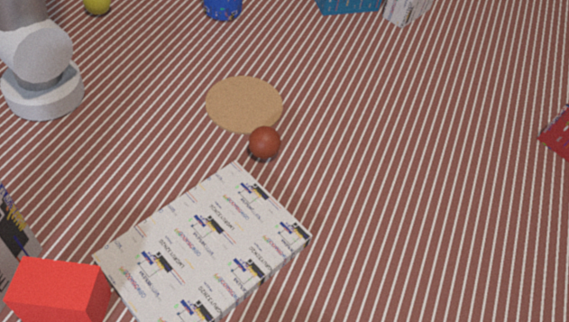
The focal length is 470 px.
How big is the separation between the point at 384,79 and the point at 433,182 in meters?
0.180

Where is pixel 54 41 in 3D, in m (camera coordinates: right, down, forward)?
(-0.254, -0.132, 0.510)

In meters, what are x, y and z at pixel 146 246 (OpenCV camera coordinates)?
(-0.138, 0.086, 0.472)

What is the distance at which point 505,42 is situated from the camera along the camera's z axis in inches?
30.64

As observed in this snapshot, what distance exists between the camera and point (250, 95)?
0.635m

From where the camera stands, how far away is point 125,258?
1.516 ft

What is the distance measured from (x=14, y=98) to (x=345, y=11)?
505mm

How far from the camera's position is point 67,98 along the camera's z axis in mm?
565

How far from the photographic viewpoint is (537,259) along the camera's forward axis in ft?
1.780

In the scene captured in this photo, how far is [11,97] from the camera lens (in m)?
0.546

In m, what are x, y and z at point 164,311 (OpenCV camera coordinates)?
(-0.111, 0.138, 0.437)

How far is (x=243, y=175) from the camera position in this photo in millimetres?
537

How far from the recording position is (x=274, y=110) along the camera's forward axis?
0.623 m

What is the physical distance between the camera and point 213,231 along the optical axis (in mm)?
491
